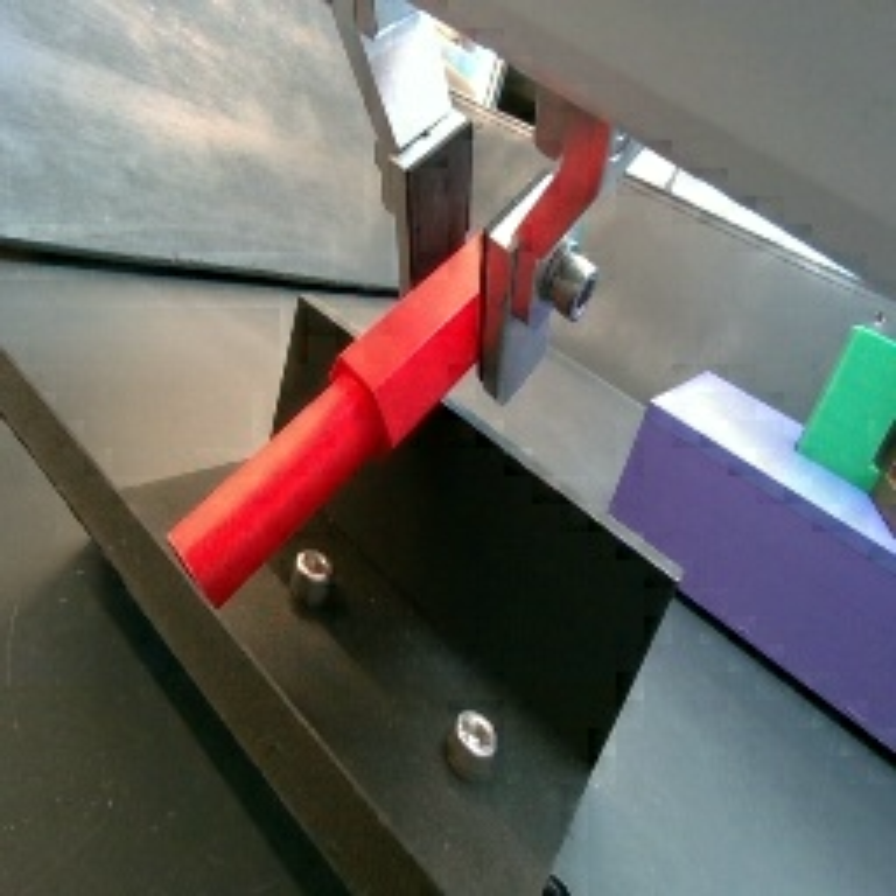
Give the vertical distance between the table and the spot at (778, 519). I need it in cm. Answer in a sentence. Its height is 4.3 cm.
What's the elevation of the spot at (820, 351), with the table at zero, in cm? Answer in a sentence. Its height is 9.4 cm.
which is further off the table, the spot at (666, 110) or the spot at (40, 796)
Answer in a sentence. It's the spot at (666, 110).
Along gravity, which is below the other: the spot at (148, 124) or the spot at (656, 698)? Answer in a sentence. The spot at (656, 698) is lower.
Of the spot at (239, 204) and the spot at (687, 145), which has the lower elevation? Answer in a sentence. It's the spot at (239, 204).
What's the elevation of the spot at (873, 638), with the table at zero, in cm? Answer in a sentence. Its height is 2.9 cm.
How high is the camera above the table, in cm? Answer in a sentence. The camera is at 9.0 cm.
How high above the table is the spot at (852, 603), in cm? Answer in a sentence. It's 3.4 cm up.
